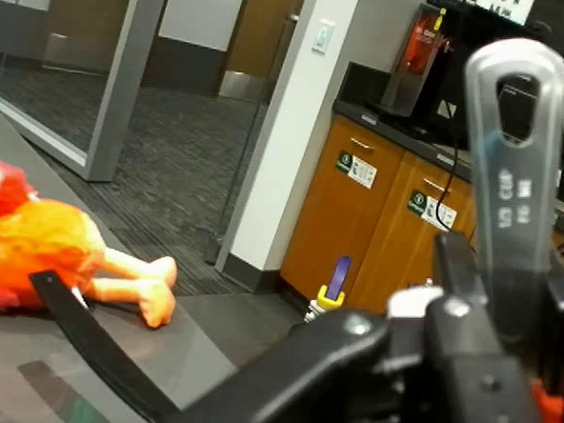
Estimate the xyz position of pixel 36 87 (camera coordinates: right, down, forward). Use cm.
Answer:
(-171.7, -88.3, 522.7)

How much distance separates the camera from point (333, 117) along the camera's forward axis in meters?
3.46

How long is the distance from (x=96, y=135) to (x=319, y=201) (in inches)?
71.42

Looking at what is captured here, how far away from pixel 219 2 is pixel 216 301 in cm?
267.0

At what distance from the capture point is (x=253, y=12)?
207.61 inches

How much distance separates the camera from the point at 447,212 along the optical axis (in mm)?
2904

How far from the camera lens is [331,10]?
3.36 meters

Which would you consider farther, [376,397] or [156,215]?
[156,215]

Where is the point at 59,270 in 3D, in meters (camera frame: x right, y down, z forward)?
(-0.143, 0.038, 0.477)

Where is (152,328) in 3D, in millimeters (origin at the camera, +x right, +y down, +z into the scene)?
(-95, 88, 542)

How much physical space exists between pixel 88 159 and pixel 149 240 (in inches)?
41.27

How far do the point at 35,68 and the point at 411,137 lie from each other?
331.7 cm

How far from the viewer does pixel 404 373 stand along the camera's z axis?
0.389 feet

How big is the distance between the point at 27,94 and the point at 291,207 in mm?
2559

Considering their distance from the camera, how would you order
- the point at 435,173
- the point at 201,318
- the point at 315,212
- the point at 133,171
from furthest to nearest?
the point at 133,171
the point at 315,212
the point at 201,318
the point at 435,173

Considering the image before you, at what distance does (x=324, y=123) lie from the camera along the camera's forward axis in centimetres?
347.5

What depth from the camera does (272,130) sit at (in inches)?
143.44

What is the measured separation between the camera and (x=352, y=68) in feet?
11.17

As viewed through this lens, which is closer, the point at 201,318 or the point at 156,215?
the point at 201,318

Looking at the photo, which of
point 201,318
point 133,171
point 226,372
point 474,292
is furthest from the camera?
point 133,171

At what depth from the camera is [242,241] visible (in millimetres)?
3841

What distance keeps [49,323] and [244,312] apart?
299.1cm

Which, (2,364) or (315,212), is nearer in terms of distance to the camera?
(2,364)
